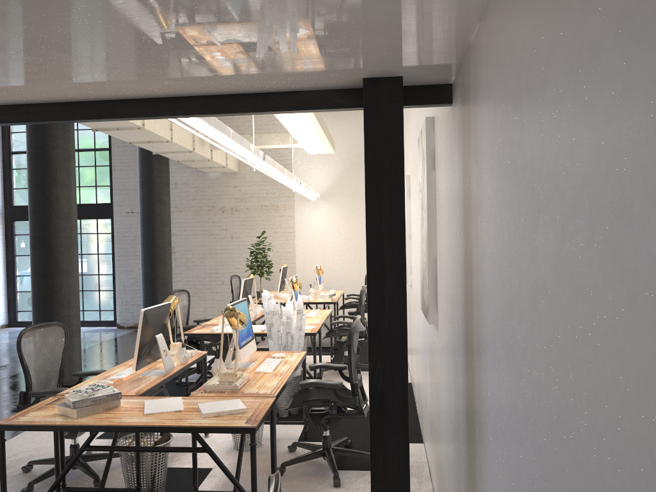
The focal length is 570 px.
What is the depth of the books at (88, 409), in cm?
316.0
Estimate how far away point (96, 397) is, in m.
3.135
